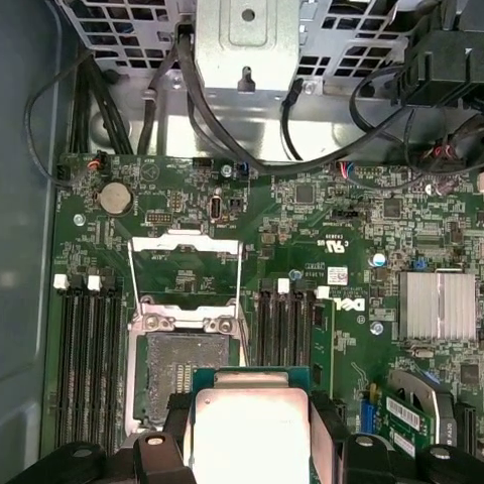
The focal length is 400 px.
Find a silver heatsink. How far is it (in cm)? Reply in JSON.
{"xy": [437, 299], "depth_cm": 24.8}
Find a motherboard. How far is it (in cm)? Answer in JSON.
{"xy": [200, 262], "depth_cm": 25.9}
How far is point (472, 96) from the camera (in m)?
0.205
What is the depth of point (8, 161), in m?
0.207
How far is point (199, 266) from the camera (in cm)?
25.8
